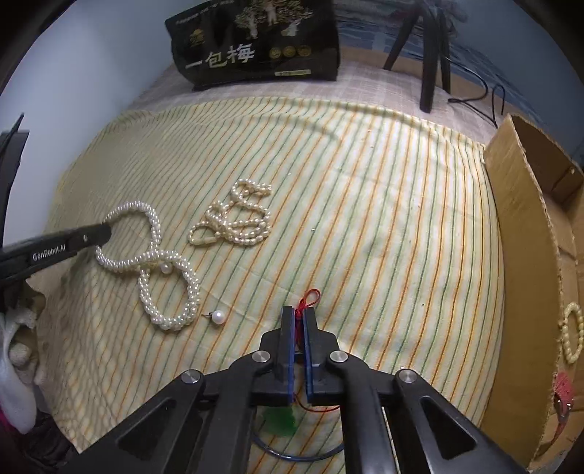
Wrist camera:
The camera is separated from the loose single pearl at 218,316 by 12.4 cm.
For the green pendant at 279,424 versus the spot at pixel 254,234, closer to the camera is the green pendant at 279,424.
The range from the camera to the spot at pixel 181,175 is 18.0 cm.
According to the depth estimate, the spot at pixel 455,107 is 19.5 cm from the camera.
